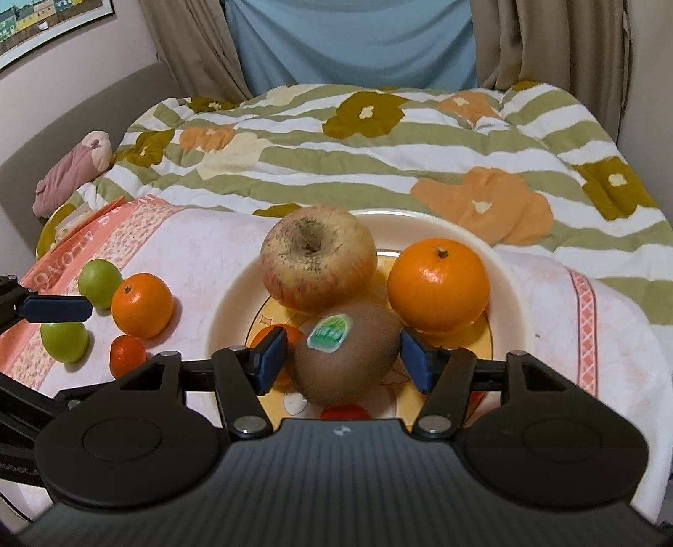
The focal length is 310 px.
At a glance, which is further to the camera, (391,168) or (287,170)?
(287,170)

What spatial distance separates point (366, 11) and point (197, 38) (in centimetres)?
81.3

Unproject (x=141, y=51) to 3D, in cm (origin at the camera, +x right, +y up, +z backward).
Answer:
(-106.9, 112.2, -114.0)

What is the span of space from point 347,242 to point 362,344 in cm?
7.1

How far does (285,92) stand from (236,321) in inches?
46.50

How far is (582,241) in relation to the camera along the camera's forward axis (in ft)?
1.383

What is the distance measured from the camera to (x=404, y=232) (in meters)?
0.232

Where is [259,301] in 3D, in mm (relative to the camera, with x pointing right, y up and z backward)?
(-60, -30, -226)

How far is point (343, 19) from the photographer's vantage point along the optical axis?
108.2 cm

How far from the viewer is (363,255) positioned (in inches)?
7.11

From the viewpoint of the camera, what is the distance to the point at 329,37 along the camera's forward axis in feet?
3.813

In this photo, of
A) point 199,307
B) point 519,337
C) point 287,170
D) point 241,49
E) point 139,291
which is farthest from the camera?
point 241,49

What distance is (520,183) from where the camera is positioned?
0.541 metres

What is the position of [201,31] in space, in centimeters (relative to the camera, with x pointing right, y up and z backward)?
(-67.3, 110.8, -110.2)

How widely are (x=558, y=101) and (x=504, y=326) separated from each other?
886 millimetres

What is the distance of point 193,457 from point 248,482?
0.012m

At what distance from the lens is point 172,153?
0.953m

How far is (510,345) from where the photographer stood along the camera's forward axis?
155 millimetres

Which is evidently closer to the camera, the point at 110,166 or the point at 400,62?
the point at 110,166

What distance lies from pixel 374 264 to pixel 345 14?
139.0 cm

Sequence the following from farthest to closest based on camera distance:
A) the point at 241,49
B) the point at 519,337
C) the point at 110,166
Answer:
1. the point at 241,49
2. the point at 110,166
3. the point at 519,337

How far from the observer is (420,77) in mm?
1181
